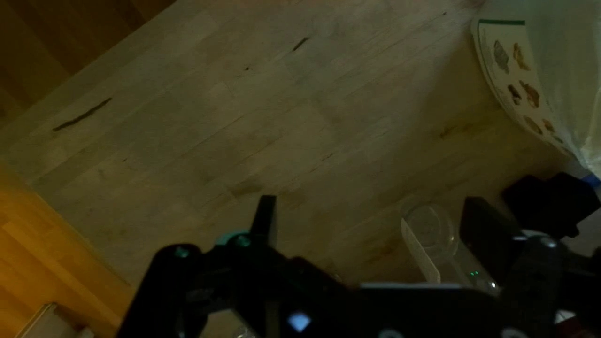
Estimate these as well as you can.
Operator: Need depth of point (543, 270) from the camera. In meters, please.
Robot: The depth is 0.09 m.
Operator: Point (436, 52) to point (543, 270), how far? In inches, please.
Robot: roughly 14 in
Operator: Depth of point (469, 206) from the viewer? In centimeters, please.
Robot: It's roughly 15 cm from the lens.
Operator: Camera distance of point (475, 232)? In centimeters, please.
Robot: I'd estimate 15 cm.
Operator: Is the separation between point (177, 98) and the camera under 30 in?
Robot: Yes.
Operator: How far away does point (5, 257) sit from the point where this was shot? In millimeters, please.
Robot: 1483 mm, roughly.
